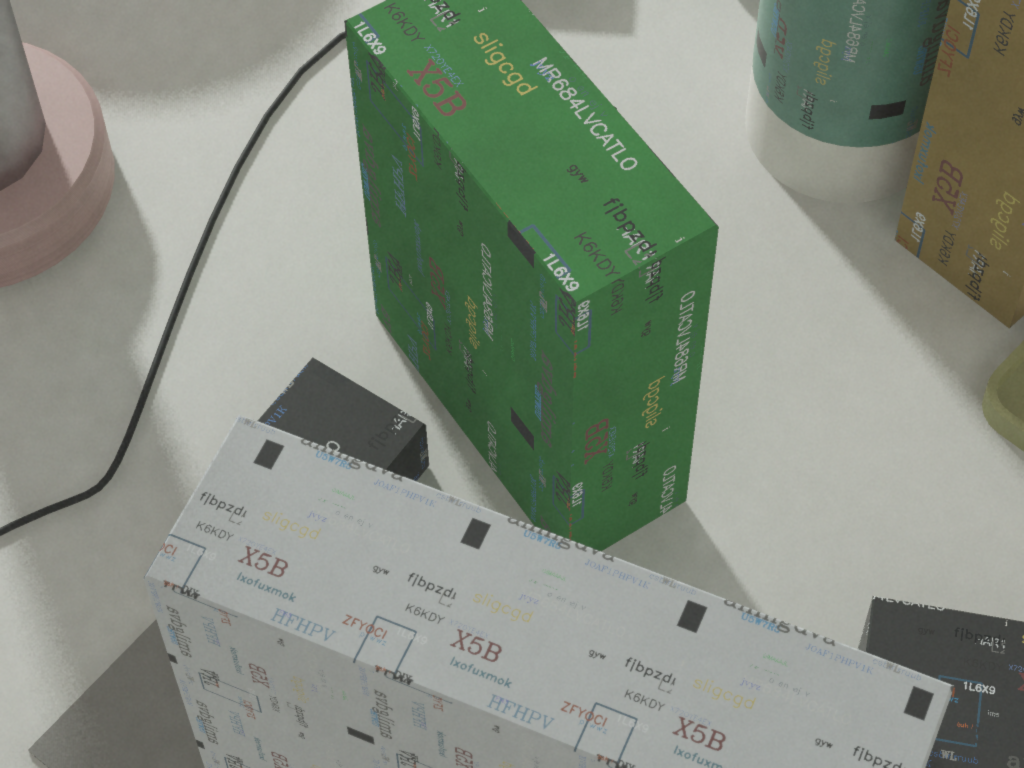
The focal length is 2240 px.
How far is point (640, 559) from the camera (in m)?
0.900
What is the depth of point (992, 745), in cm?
78.4
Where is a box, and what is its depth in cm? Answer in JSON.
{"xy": [532, 260], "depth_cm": 75.1}
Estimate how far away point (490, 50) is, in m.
0.793
